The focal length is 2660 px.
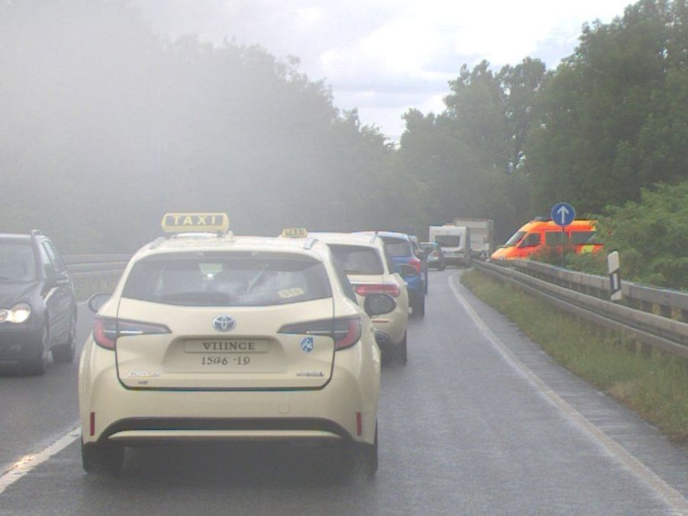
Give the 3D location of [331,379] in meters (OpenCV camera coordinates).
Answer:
(-0.07, 0.67, 14.77)

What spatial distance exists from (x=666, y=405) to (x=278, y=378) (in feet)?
25.9

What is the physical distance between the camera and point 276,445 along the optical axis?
1471 cm

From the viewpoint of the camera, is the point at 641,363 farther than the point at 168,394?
Yes

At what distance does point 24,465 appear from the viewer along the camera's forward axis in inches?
655

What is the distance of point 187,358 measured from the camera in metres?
14.8

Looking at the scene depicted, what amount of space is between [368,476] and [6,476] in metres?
2.34

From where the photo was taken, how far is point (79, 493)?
15.1 meters

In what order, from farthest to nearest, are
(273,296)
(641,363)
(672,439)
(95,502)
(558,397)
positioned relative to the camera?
(641,363) → (558,397) → (672,439) → (273,296) → (95,502)

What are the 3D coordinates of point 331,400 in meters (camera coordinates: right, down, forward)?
(-0.07, 0.78, 14.71)

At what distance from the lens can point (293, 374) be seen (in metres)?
14.8

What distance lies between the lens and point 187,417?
580 inches

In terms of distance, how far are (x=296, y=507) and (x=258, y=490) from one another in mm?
633

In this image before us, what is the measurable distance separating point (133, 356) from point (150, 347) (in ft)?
0.37

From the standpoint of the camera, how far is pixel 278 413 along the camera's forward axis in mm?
14709

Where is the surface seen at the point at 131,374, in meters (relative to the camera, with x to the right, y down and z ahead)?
(-1.18, 0.64, 14.79)

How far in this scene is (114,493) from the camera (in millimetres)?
14918

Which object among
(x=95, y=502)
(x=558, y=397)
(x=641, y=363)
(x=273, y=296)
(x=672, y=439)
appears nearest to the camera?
(x=95, y=502)

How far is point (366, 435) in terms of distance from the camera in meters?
14.8

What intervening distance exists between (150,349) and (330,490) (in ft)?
4.41

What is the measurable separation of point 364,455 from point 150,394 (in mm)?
1315

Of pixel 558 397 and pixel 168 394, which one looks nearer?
pixel 168 394

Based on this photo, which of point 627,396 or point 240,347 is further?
point 627,396
